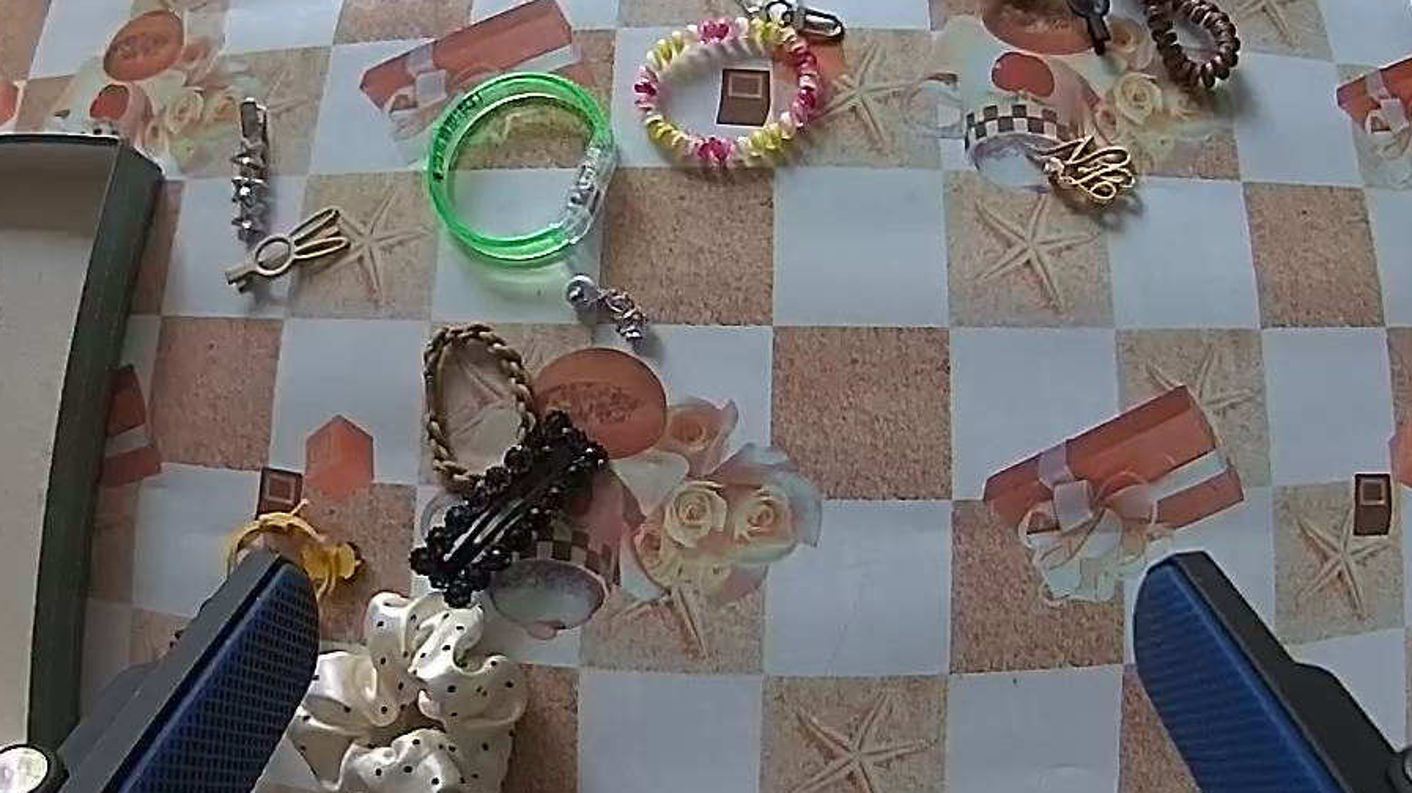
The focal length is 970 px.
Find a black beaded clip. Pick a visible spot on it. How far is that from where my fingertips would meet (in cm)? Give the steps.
Where the fingertips would meet: pixel (731, 557), depth ≈ 12.9 cm
Black beaded clip: pixel (515, 496), depth ≈ 33.3 cm
Ahead = object depth - fingertip depth = 33.3 - 12.9 = 20.4 cm
Right of the fingertips ≈ -7.5 cm
Down from the fingertips ≈ 3.6 cm
Straight-line distance = √(ahead² + right² + down²) = √(20.4² + (-7.5)² + 3.6²) = 22.0 cm
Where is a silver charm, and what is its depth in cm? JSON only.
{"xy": [603, 304], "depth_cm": 36.4}
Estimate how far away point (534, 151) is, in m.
0.384
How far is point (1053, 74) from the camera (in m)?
0.380
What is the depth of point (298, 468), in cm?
35.2
